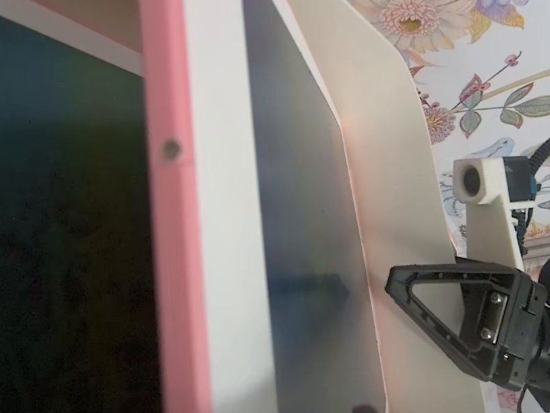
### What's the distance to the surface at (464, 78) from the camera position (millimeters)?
It's roughly 542 millimetres from the lens.

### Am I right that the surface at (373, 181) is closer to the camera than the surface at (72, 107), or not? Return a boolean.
false

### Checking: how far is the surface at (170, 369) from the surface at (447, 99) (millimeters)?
596 millimetres or so.

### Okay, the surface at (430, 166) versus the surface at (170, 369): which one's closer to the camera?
The surface at (170, 369).

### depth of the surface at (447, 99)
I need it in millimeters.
It's 576 millimetres away.

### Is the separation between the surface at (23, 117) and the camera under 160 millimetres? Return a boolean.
true

